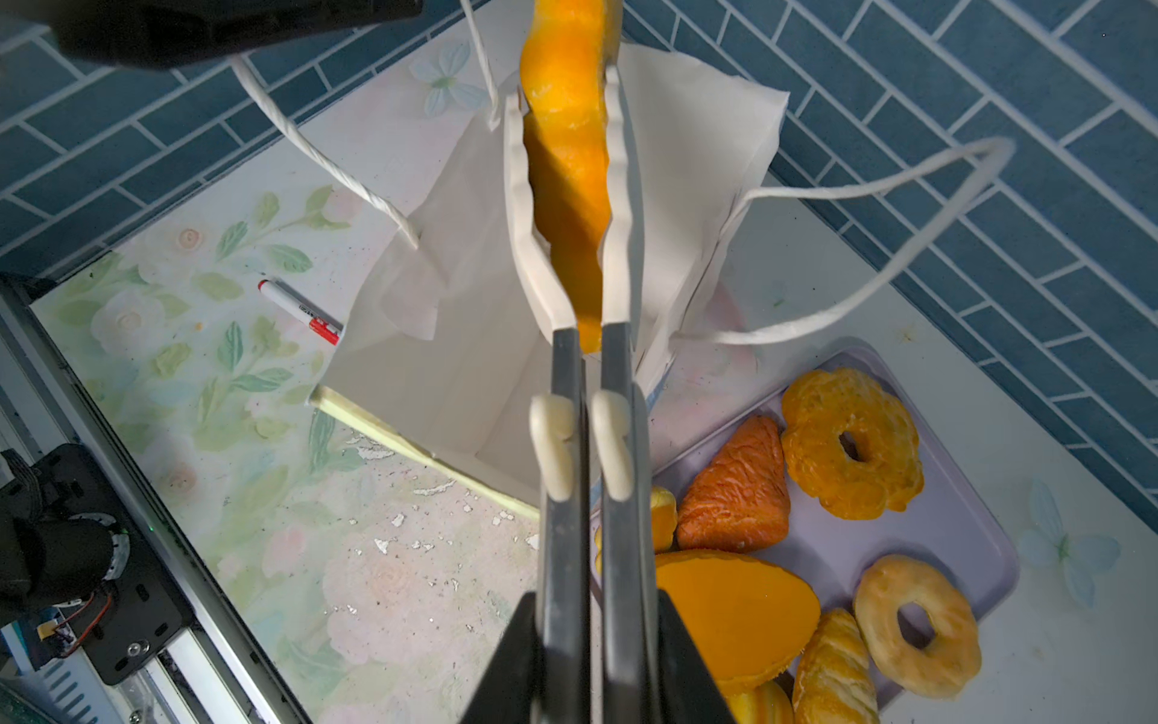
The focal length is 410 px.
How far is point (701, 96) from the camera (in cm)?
19.8
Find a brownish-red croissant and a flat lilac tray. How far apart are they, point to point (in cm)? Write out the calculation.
Brownish-red croissant: at (735, 489), depth: about 37.2 cm
Flat lilac tray: at (977, 545), depth: about 41.8 cm
Gap in the image plane: about 27.5 cm
Depth gap = 41.8 - 37.2 = 4.6 cm
Distance = sqrt(gap in the image plane^2 + depth gap^2) = sqrt(27.5^2 + 4.6^2) = 27.9 cm
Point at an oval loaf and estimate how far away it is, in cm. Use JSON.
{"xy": [734, 615], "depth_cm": 33.2}
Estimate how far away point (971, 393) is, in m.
0.458
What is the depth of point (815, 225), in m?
0.491
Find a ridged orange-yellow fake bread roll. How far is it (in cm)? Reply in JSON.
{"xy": [568, 157], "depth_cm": 13.4}
